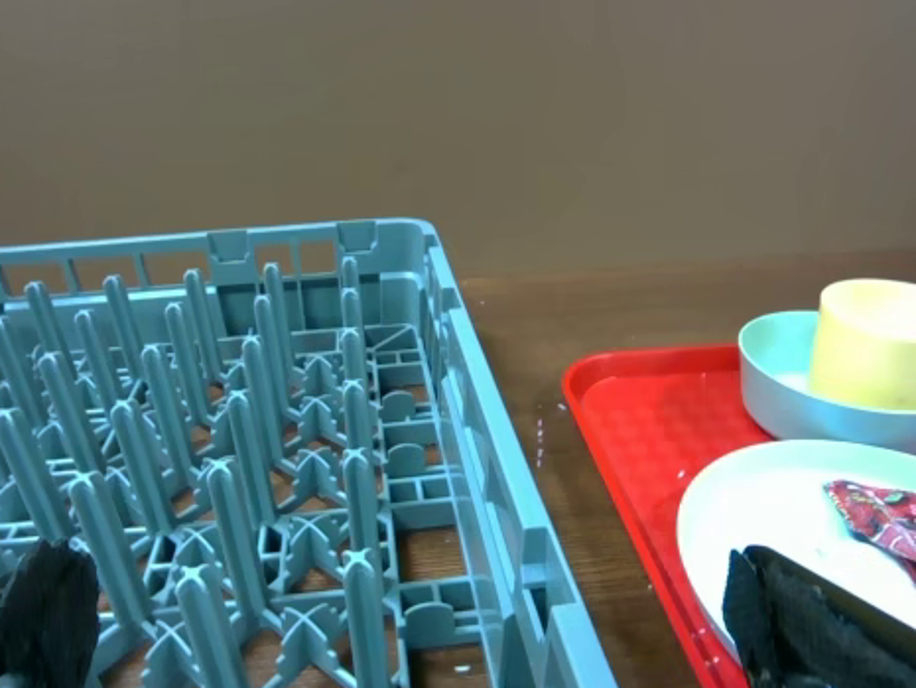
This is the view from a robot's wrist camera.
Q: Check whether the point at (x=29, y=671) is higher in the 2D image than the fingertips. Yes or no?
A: No
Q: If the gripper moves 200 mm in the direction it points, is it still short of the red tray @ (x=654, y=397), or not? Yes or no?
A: Yes
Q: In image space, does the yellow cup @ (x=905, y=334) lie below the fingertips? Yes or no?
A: No
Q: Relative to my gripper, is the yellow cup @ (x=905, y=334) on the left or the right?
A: Right
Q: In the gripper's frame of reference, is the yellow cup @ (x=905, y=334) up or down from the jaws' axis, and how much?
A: Down 61 mm
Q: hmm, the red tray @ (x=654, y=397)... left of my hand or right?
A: Right
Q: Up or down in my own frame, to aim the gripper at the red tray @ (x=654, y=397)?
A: Down
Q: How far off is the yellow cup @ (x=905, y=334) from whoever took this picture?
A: 325 mm
